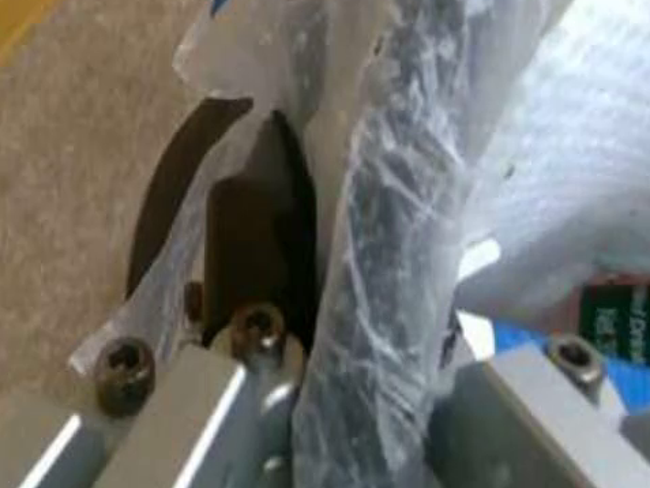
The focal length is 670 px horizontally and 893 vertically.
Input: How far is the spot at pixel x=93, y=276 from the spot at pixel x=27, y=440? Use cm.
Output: Somewhere around 30.1 cm.
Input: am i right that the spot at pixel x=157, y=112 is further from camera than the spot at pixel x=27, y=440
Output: yep
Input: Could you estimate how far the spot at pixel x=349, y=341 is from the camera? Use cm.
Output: Close to 9.3 cm.
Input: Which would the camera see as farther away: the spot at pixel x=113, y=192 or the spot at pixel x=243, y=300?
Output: The spot at pixel x=113, y=192 is further away.
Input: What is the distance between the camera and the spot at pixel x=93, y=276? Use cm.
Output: About 36.6 cm from the camera.
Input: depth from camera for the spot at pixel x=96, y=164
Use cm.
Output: I'd say 38.1 cm.
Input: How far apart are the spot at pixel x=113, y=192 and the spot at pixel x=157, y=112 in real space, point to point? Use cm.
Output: I'd say 4.7 cm.
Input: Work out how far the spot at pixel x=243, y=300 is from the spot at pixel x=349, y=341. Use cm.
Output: Around 2.6 cm.
